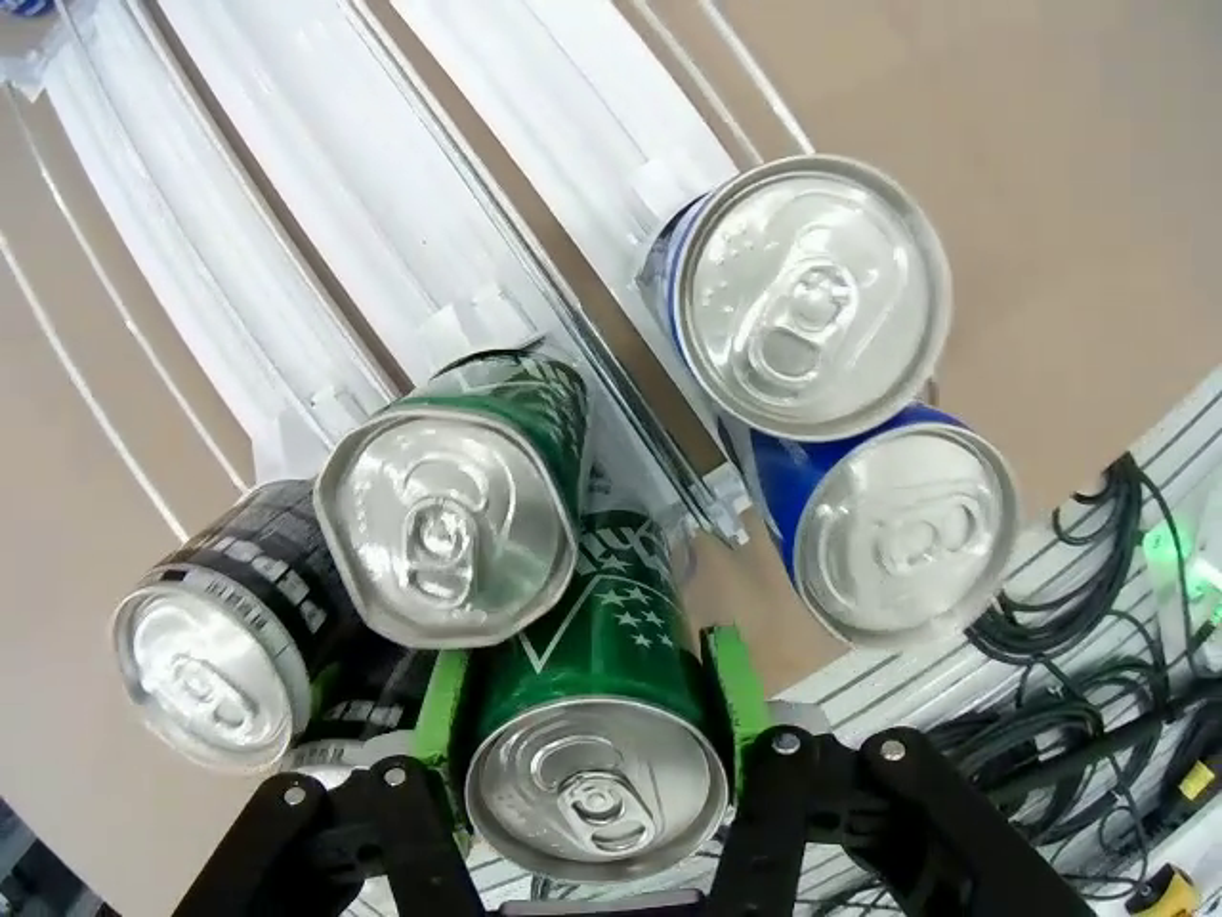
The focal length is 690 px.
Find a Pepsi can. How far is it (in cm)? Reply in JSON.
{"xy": [795, 285], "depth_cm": 11.5}
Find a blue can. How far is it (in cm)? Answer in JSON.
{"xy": [892, 520], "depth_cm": 12.8}
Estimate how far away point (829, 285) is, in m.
0.115
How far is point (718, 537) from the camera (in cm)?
28.5
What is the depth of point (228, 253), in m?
0.241
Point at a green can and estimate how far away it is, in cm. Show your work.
Position in the image: (447, 501)
Edges: (316, 498), (581, 498)
Apparent size = 581 - 316 = 265 px
True size ≈ 5.3 cm
Depth = focal length × true size / apparent size = 690 × 5.3 / 265 = 13.8 cm
